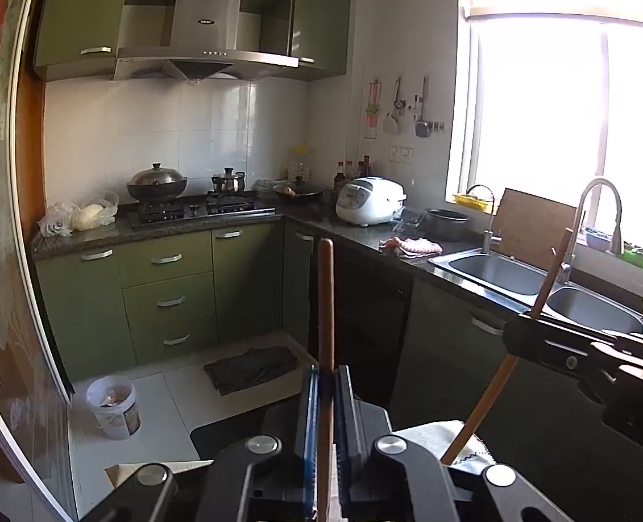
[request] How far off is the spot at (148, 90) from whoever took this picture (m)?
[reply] ~1.67 metres
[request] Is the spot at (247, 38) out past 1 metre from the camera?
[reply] Yes
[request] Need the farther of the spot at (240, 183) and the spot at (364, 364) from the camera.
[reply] The spot at (240, 183)
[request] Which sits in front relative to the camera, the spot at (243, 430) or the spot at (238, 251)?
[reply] The spot at (243, 430)
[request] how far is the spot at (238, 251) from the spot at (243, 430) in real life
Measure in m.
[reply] ~0.86 metres
